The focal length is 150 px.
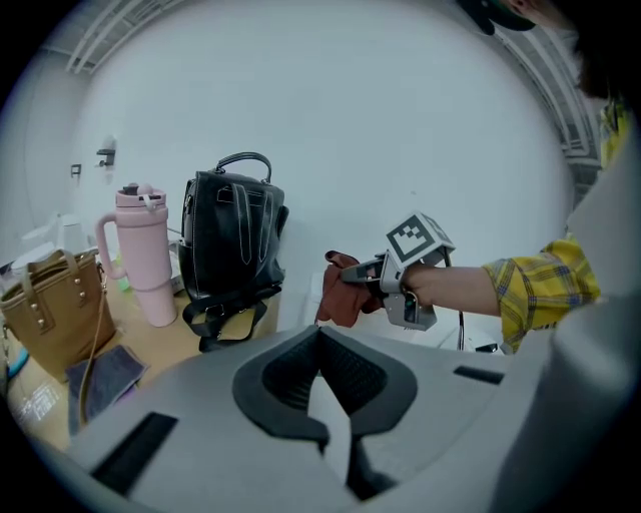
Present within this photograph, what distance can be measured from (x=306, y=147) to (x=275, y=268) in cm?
40.3

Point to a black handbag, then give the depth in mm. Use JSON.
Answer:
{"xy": [233, 239], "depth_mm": 277}

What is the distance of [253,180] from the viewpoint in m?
0.324

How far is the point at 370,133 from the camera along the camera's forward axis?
42.0cm

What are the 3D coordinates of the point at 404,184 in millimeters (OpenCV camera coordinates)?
(296, -249, 468)

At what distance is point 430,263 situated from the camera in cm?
19.8

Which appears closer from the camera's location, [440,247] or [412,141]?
[440,247]

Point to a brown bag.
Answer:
(50, 311)

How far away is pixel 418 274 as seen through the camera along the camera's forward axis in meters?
0.185

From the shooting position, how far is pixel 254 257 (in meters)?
0.315

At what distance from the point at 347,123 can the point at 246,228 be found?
0.474 metres

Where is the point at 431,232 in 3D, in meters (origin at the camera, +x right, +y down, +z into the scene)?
(0.141, -0.028, 0.167)

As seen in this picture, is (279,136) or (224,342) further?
(279,136)

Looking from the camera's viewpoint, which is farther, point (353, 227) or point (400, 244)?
point (353, 227)

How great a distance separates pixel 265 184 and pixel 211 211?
0.164m

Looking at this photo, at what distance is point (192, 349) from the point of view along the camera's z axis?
0.198 metres

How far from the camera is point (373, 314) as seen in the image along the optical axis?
362 mm

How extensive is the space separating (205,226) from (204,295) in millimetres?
143

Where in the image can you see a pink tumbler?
(140,254)

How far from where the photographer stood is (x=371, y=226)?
51.2 centimetres
